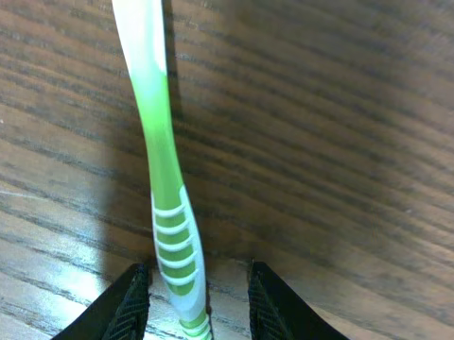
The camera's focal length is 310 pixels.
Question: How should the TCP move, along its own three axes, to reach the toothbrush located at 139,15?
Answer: 1.4 centimetres to the left, 7.4 centimetres up, 2.5 centimetres forward

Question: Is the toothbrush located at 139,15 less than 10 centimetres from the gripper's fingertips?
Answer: yes

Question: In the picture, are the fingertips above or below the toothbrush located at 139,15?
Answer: below

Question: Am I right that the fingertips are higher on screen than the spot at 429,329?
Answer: yes

